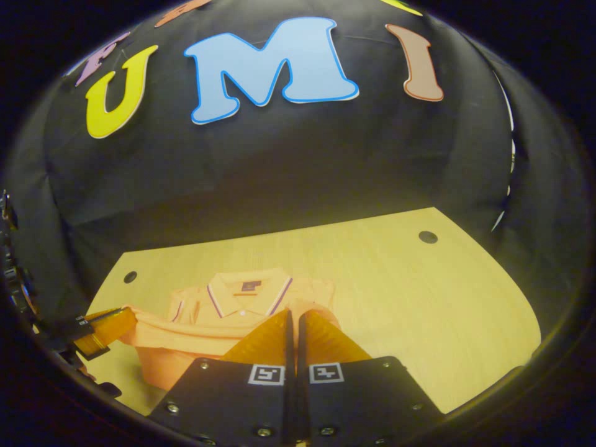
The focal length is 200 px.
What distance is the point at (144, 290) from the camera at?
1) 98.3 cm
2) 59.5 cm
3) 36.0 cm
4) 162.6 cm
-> 3)
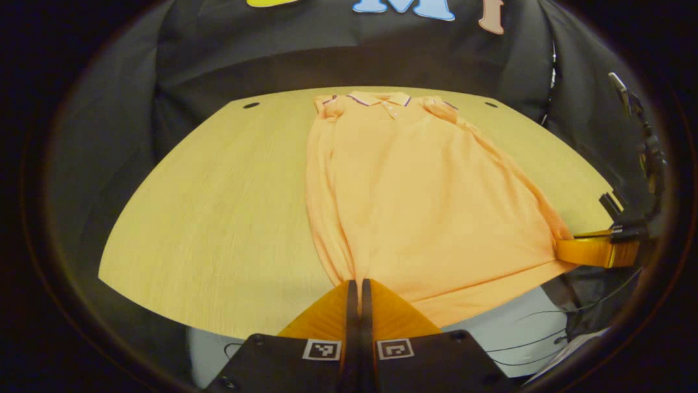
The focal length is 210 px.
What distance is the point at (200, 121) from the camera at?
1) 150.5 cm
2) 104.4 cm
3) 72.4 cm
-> 3)
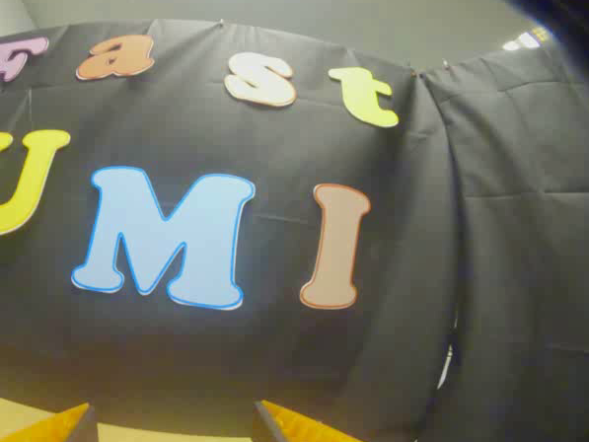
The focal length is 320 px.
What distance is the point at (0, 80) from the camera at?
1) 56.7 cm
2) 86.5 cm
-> 1)
